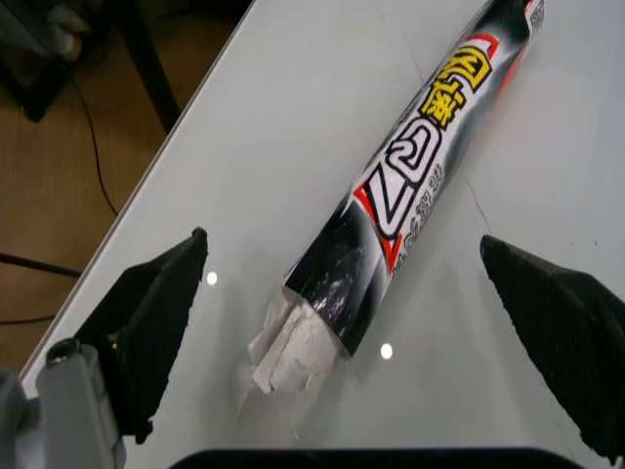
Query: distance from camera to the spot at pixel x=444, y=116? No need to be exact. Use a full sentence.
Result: Relative to the camera, the spot at pixel x=444, y=116 sits at a depth of 0.13 metres.
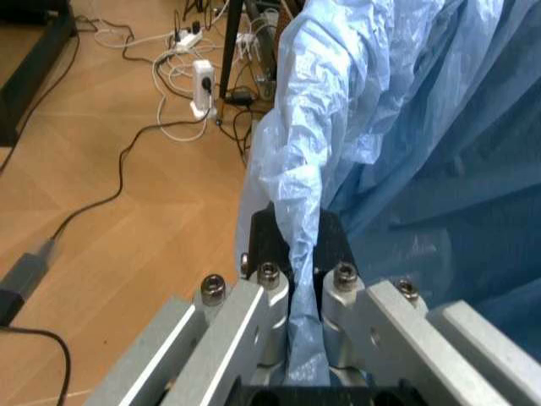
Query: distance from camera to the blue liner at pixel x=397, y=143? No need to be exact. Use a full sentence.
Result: Relative to the camera, the blue liner at pixel x=397, y=143 sits at a depth of 0.18 metres.
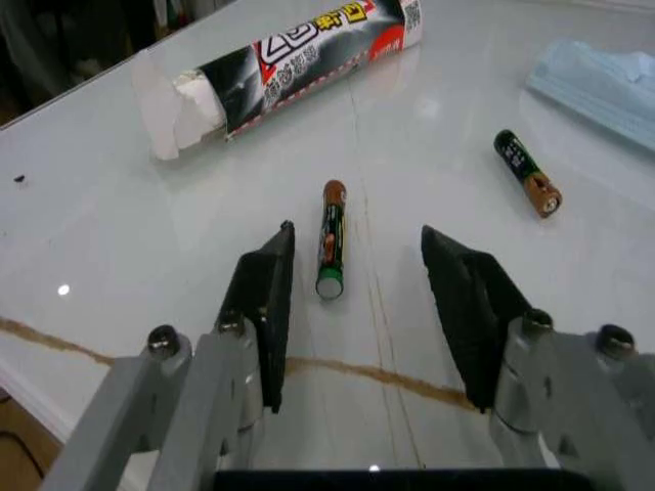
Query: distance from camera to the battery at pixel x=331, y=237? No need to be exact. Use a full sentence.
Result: Relative to the camera, the battery at pixel x=331, y=237 sits at a depth of 0.13 metres.
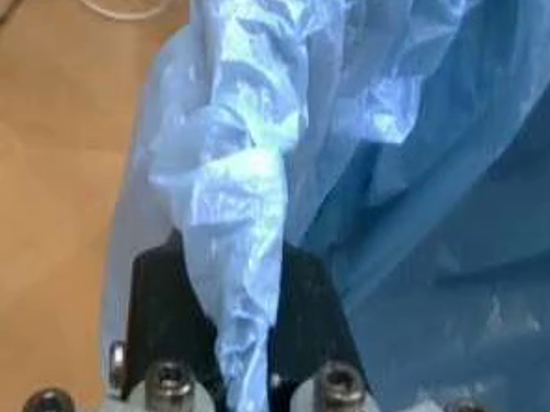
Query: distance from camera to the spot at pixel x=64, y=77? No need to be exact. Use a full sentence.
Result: Relative to the camera, the spot at pixel x=64, y=77 sits at a depth of 0.82 metres.
